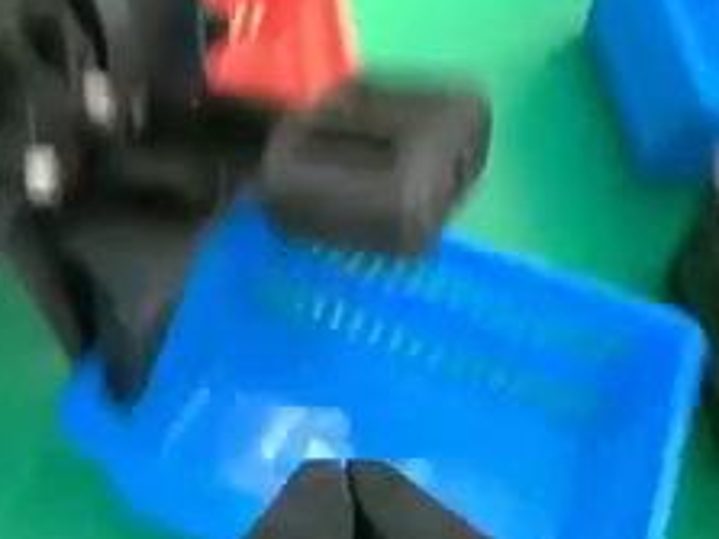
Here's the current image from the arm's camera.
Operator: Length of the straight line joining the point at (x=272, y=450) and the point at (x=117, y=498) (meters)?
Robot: I get 0.051 m.
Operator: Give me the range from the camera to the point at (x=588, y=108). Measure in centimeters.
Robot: About 46.4 cm.
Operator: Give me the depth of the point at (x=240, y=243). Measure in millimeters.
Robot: The point at (x=240, y=243) sits about 326 mm away.
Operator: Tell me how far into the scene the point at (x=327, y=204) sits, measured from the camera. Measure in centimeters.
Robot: I'd estimate 19.7 cm.
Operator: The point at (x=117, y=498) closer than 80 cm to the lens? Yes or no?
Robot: Yes
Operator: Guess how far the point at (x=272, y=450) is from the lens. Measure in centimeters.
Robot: Looks like 32.9 cm.
